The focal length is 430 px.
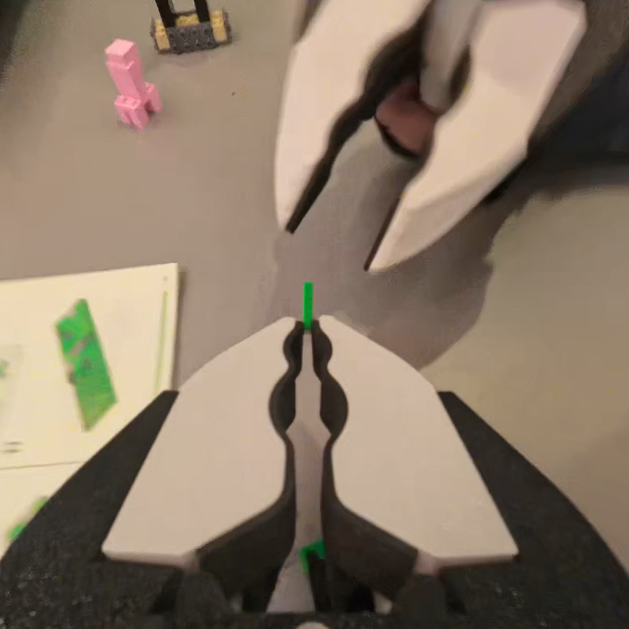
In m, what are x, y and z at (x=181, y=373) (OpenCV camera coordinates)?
(-0.062, 0.029, 0.195)

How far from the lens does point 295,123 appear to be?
0.14 meters

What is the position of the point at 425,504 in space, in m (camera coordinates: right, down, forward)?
(0.018, 0.032, 0.069)

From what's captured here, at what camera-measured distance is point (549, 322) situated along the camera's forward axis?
202 millimetres

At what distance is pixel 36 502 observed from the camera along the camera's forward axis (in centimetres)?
16.5

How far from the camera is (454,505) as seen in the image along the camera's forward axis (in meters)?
0.07

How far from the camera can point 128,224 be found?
24.3cm

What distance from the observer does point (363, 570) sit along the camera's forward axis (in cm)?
6.9

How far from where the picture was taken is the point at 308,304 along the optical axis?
14.0 cm

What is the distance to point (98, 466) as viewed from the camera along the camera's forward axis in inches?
2.92

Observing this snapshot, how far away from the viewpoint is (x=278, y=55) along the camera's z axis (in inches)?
12.40

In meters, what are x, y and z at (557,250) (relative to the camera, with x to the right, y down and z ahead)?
(0.122, -0.030, 0.222)
